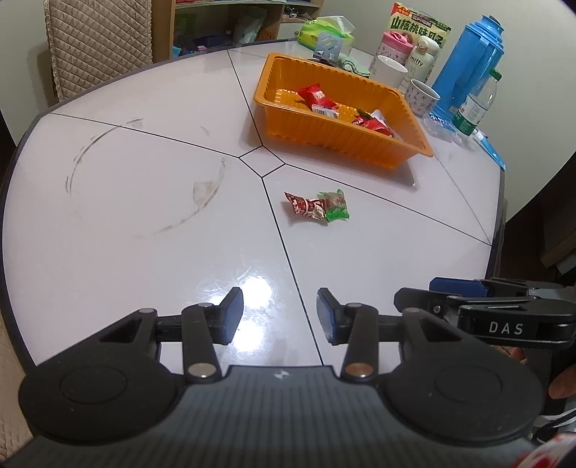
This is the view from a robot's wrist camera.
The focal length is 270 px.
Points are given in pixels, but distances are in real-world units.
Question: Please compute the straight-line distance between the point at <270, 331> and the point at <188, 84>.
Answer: approx. 439 mm

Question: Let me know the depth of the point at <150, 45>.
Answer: approx. 818 mm

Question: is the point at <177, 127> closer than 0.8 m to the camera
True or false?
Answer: true

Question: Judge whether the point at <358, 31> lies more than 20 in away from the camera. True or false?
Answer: true

